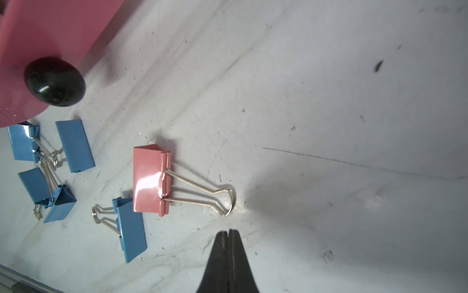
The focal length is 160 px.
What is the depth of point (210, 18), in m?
0.102
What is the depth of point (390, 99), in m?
0.075
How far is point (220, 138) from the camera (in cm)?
11.1
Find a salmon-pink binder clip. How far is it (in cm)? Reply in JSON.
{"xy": [153, 173], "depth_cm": 12.1}
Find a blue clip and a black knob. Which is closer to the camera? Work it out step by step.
Blue clip: pixel (70, 128), depth ≈ 16.2 cm
Black knob: pixel (54, 80), depth ≈ 10.9 cm
Compare the depths: 10.9 < 16.2
Answer: black knob
